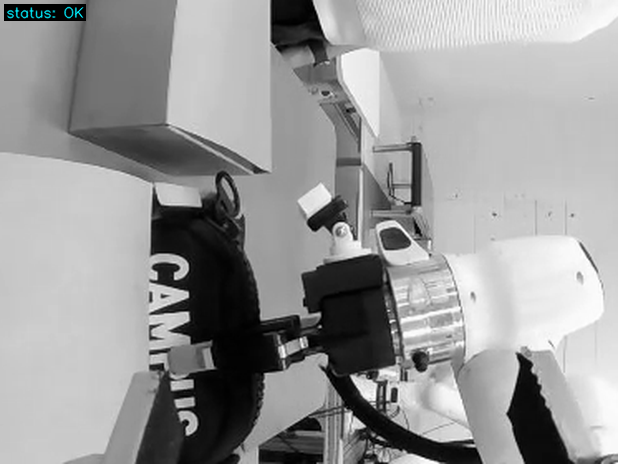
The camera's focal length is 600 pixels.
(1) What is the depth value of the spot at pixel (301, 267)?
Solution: 102.9 cm.
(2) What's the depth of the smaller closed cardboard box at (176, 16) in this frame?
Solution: 40.2 cm.
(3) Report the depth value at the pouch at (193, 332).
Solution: 48.2 cm.
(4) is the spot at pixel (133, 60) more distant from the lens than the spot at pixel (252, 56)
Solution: No.
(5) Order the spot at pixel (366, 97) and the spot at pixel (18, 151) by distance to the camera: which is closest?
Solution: The spot at pixel (18, 151).
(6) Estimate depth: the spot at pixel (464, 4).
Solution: 80.1 cm.
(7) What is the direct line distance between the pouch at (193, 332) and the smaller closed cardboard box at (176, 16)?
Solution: 24.9 cm.
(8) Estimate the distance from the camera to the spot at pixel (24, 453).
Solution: 26.4 cm.
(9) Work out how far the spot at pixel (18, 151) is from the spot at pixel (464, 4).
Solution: 65.6 cm.
